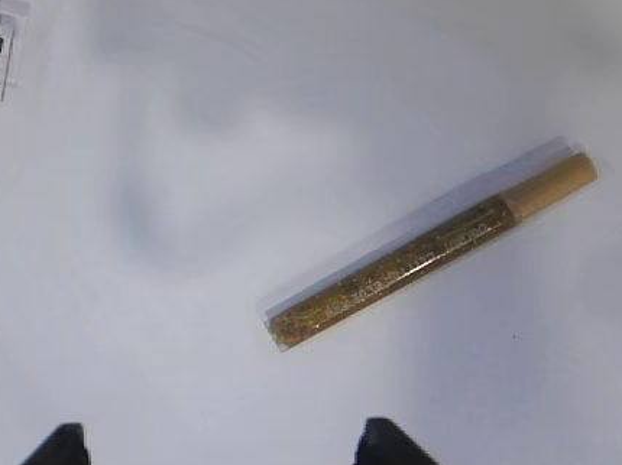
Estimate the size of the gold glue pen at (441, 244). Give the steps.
Physical span ≈ 12.9 cm
Endpoints: (272, 336), (592, 164)
Span in the image = √((592 − 272)² + (336 − 164)²) = 363 px
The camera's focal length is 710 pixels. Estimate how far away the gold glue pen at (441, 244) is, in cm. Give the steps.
Depth = focal length × physical span ÷ span in the image = 710 × 12.9 ÷ 363 = 25.2 cm
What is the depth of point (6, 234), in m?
0.277
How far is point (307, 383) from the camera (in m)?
0.288
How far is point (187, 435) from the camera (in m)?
0.296
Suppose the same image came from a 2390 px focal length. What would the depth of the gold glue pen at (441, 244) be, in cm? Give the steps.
Depth = focal length × physical span ÷ span in the image = 2390 × 12.9 ÷ 363 = 84.9 cm
